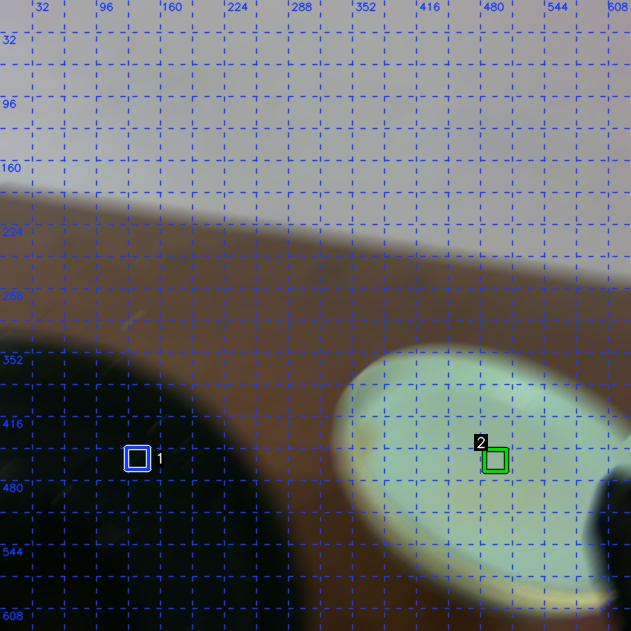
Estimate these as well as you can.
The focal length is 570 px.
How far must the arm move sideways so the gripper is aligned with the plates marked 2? 11.9 cm to the right.
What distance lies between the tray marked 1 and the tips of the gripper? About 25.2 cm.
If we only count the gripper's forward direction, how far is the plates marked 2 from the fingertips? About 21.7 cm.
